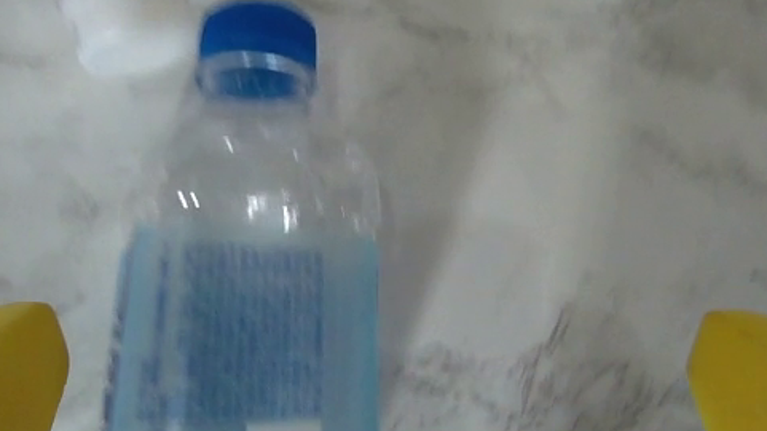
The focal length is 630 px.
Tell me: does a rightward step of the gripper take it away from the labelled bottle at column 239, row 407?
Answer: Yes.
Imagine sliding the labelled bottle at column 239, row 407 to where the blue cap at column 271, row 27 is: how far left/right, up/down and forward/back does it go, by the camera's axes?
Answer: 0.1 in to the right, 3.4 in up, 1.3 in forward.
